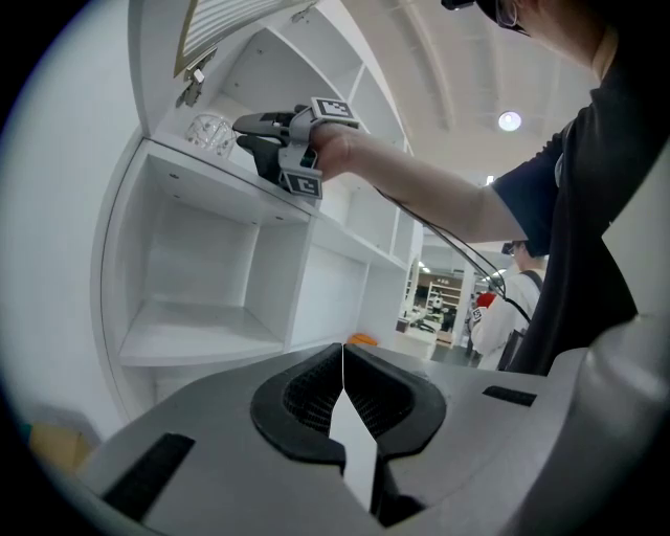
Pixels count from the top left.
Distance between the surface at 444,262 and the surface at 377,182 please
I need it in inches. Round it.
around 176 in

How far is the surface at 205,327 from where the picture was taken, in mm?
around 230 mm

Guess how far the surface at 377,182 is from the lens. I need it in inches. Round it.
around 8 in

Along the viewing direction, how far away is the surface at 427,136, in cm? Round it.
around 355 cm

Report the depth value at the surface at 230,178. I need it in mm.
around 164 mm

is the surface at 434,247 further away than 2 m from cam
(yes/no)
yes

